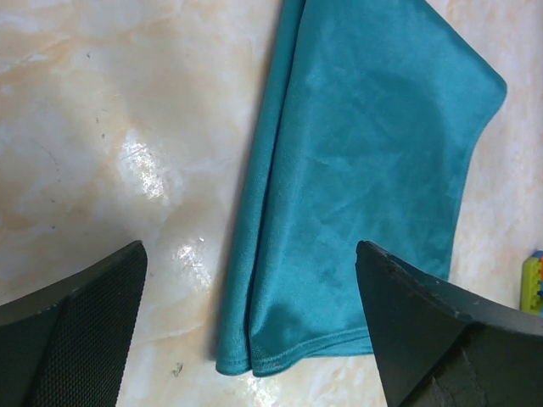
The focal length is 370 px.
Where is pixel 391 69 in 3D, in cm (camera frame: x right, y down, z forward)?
(8.0, -8.9, 24.8)

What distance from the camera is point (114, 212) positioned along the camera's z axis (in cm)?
14.1

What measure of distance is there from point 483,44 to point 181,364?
0.365 metres

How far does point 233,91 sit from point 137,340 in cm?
11.9

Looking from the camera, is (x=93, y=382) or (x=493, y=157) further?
(x=493, y=157)

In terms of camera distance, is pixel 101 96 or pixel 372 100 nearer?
pixel 101 96

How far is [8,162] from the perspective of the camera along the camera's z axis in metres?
0.116

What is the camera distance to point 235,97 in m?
0.172

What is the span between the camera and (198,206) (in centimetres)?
16.6

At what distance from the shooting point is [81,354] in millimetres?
89

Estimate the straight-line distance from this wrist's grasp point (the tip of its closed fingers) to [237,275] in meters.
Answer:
0.035

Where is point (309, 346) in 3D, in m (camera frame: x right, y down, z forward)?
(0.023, 0.087, 0.225)

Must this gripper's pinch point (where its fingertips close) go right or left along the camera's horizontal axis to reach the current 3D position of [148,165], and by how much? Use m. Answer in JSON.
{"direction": "left", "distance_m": 0.042}

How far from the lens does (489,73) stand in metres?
0.332

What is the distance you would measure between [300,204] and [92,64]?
12.4 centimetres

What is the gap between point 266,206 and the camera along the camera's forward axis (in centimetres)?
18.7

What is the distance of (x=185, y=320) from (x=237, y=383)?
54mm

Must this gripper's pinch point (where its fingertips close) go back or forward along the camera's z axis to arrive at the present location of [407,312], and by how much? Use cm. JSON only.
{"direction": "back", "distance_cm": 4.8}

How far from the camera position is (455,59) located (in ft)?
0.971

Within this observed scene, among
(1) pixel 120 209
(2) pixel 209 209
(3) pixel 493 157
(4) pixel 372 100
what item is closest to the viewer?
(1) pixel 120 209

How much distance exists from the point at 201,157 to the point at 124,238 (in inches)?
1.92

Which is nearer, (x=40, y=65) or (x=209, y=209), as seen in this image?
(x=40, y=65)

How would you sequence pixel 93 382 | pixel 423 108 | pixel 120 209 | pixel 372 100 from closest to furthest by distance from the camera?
1. pixel 93 382
2. pixel 120 209
3. pixel 372 100
4. pixel 423 108

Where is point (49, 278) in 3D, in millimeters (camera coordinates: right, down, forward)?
(-81, 27, 128)

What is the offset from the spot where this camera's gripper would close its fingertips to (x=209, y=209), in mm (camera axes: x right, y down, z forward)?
(-21, -16, 21)

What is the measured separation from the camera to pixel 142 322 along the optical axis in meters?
0.155

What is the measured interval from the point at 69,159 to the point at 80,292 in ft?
0.194
